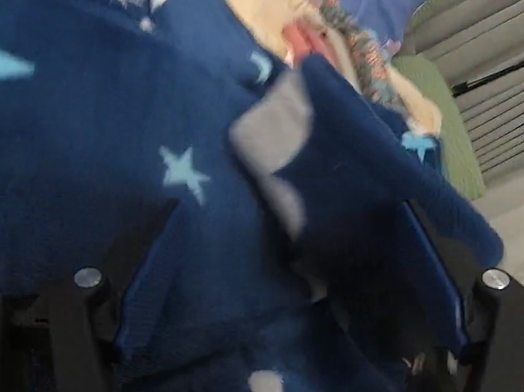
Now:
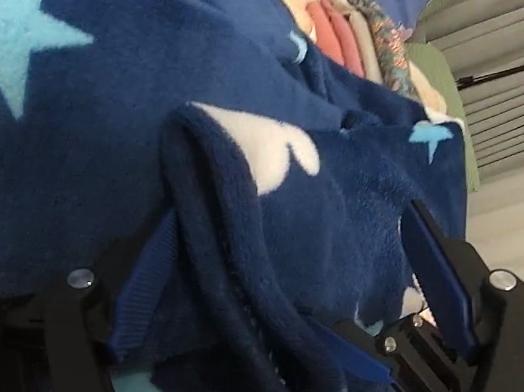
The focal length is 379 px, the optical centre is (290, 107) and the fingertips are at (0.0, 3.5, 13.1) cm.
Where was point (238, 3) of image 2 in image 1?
[194, 29]
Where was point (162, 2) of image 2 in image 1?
[100, 29]
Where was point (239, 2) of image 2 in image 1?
[195, 28]
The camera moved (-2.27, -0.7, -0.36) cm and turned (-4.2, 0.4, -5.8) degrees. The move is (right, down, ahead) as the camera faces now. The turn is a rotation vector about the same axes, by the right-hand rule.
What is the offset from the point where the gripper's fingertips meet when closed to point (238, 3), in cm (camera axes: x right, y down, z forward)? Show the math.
Match in image 1: (194, 29)
Lens distortion: small
Corrected for the turn = (194, 29) rotated by (4.2, -0.4, 5.8) degrees = (199, -10)
Shift in x = 199 - 238 = -39 px
Pixels from centre = 199 - 290 = -91 px
Depth = (focal length * move right - pixels from centre * move ahead) / shift = (379 * (-2.27) - (-91) * (-0.36)) / (-39) = (-860.33 - 32.76) / (-39) = -893.09 / (-39) = 22.9 cm
Right of the camera ~ -3.2 cm
Down from the camera ~ -6.5 cm
From the fingertips = (right, down, depth) - fingertips = (-3.2, -6.5, 22.9) - (0.0, 3.5, 13.1) = (-3.2, -10.0, 9.8) cm
Is that point where the fingertips would close? no
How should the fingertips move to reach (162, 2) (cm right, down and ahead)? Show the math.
Match in image 1: (100, 29)
Lens distortion: too large to triangulate
Depth ~ 13.2 cm
Right of the camera ~ -4.8 cm
Down from the camera ~ -3.9 cm
From the fingertips = (right, down, depth) - fingertips = (-4.8, -3.9, 13.2) - (0.0, 3.5, 13.1) = (-4.8, -7.4, 0.1) cm
Is that point where the fingertips would close? no
